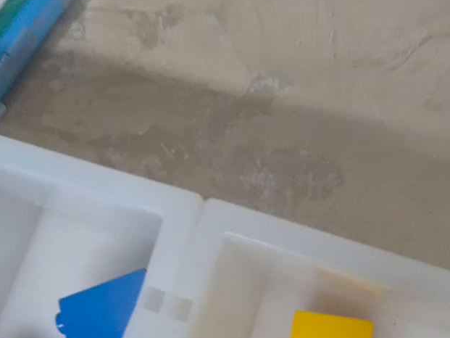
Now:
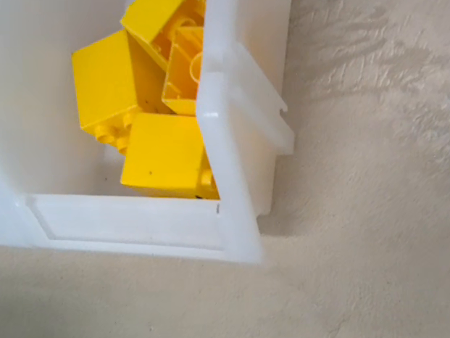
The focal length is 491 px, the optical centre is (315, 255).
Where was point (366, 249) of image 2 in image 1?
out of view
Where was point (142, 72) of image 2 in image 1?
out of view
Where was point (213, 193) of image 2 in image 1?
out of view
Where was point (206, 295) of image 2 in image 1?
out of view
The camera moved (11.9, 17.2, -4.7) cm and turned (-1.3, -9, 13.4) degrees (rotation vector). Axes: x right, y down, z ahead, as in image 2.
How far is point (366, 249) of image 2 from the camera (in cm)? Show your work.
In image 1: out of view, so can't triangulate
Depth ≈ 22.0 cm
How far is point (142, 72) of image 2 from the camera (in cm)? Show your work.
In image 1: out of view, so can't triangulate
Depth ≈ 23.3 cm
